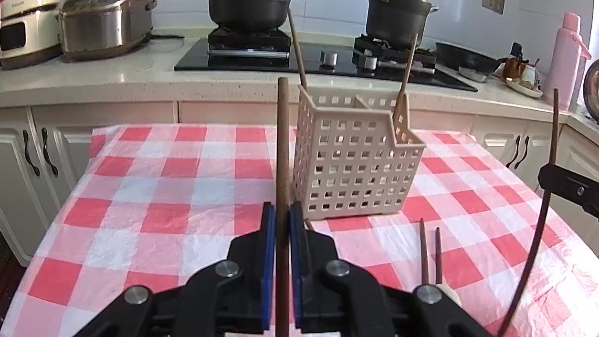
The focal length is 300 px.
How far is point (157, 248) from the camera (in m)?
0.283
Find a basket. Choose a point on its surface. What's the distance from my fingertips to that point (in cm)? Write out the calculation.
Where the fingertips would meet: pixel (282, 216), depth ≈ 13.1 cm
Basket: pixel (356, 164), depth ≈ 31.6 cm
Ahead = object depth - fingertip depth = 31.6 - 13.1 = 18.5 cm
Right of the fingertips ≈ 8.1 cm
Down from the fingertips ≈ -0.8 cm
Total distance = √(ahead² + right² + down²) = √(18.5² + 8.1² + (-0.8)²) = 20.2 cm
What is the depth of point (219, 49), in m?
0.705
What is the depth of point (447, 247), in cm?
30.8
